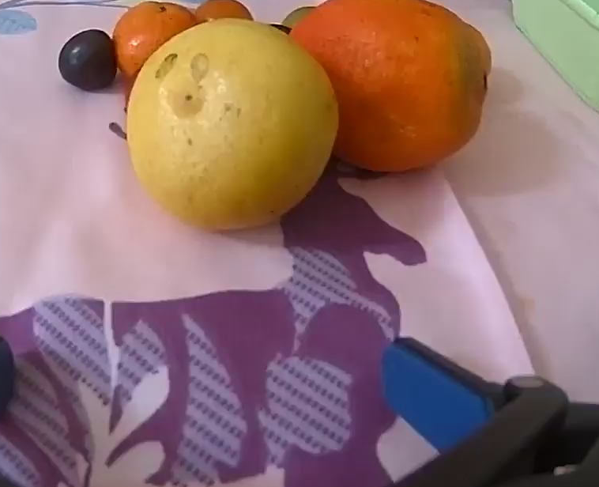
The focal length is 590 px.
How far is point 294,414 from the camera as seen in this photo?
149 mm

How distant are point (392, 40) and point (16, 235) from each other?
135 millimetres

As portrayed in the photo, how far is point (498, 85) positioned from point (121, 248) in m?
0.217

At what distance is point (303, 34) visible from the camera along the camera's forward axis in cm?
19.5

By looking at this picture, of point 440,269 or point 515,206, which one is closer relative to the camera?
point 440,269

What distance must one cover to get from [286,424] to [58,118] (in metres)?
0.148

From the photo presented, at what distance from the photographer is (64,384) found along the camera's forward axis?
0.141 metres

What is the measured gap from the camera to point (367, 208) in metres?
0.208

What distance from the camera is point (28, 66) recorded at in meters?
0.234

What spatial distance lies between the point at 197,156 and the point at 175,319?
0.046 metres

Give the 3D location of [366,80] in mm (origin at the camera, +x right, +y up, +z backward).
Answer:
(22, 51, -182)

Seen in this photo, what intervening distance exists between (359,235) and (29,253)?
10.7cm

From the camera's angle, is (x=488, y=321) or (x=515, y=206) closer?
(x=488, y=321)

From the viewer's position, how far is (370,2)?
187 millimetres

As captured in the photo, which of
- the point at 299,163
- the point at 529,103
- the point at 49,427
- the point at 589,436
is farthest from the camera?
the point at 529,103

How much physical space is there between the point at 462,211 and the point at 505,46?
0.573ft

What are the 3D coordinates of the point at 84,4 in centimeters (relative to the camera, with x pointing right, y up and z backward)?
(-11.5, 13.1, -28.7)

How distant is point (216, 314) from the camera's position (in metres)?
0.165

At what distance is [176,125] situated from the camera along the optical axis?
0.157 meters

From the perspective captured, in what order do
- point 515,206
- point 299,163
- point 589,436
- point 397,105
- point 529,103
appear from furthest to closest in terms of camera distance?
1. point 529,103
2. point 515,206
3. point 397,105
4. point 299,163
5. point 589,436

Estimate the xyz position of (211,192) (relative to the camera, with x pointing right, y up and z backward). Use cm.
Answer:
(-2.4, 1.4, -16.0)

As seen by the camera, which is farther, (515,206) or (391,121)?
(515,206)

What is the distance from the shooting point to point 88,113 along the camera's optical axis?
21.7cm
